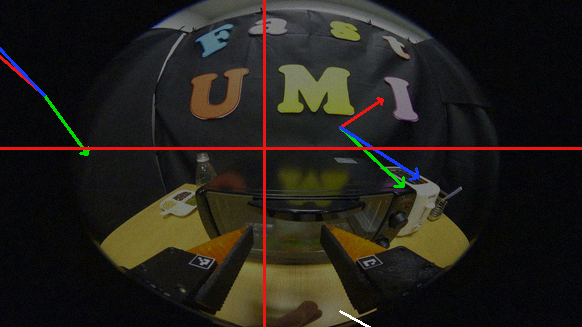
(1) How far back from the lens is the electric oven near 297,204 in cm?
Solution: Close to 13.9 cm.
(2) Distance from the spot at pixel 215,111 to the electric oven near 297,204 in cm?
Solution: About 60.0 cm, straight-line.
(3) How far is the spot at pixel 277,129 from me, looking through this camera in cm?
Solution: Its depth is about 54.6 cm.
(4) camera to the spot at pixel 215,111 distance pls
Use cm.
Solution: Around 53.0 cm.
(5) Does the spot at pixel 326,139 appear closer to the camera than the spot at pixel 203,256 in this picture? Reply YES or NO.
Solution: NO.
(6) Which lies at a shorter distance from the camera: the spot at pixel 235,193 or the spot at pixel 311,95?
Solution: The closer one is the spot at pixel 235,193.
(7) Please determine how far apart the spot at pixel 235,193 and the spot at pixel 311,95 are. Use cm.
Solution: My estimate is 52.9 cm.
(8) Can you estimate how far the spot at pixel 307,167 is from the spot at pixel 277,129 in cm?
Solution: Around 34.8 cm.
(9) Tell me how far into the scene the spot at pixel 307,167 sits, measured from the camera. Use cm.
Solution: About 25.2 cm from the camera.
